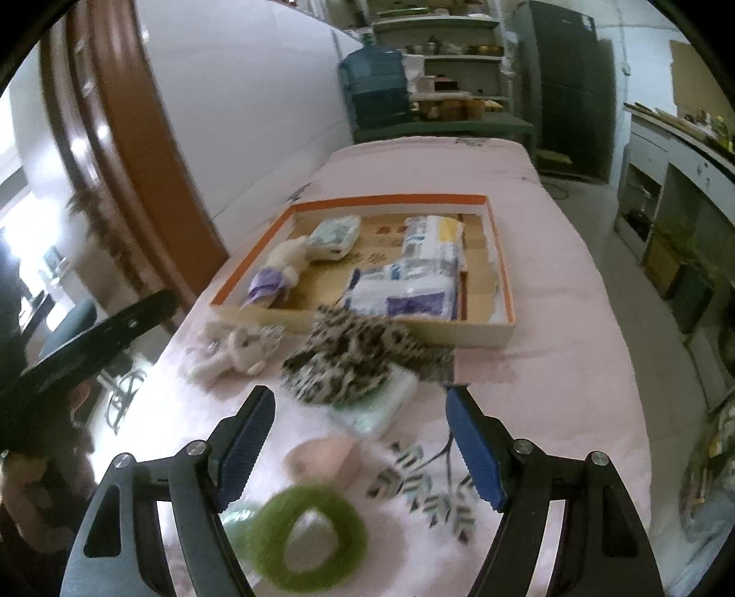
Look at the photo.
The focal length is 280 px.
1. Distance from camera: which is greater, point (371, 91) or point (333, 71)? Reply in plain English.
Point (371, 91) is further.
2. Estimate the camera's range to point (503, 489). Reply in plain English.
That's 2.3 inches.
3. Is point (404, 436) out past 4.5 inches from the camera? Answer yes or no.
Yes
